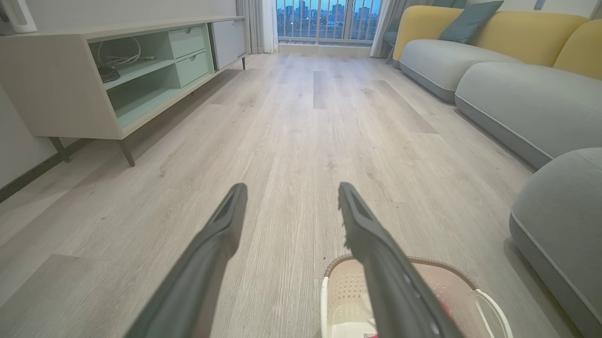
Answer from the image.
From the camera's point of view, which is nearer: the point at (239,69) or the point at (87,185)?
Answer:
point at (87,185)
What's the as-the-crow-flies distance from the point at (233,44) to the point at (87,185) (meters)? Digits only.
Answer:
1.67
So which is further, the point at (201,130) or the point at (342,88)?
Answer:
point at (342,88)
Of the point at (445,46) and the point at (135,66), which has the smaller depth?
Answer:
point at (135,66)
Tell me if the point at (233,44) is nearer to the camera than 5 meters.
Answer:
Yes
